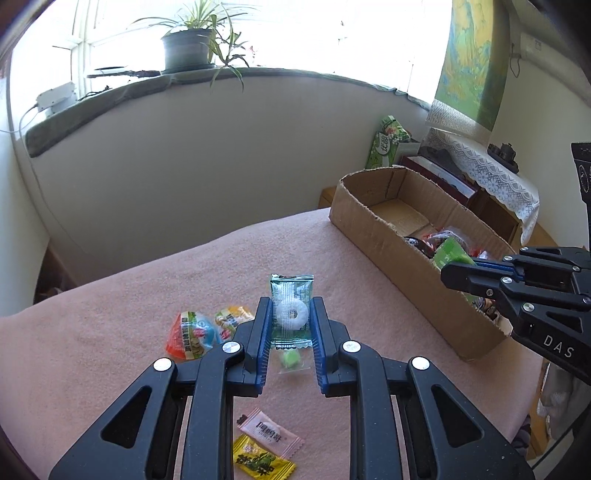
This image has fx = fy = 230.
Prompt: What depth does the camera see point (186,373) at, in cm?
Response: The depth is 6.7 cm.

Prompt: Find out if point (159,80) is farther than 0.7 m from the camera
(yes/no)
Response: no

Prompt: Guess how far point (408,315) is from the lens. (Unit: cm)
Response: Roughly 20.4 cm.

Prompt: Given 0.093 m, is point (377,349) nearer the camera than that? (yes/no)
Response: no

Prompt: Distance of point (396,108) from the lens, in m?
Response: Its depth is about 0.734 m.

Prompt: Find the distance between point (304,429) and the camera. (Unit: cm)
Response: Close to 12.7 cm.

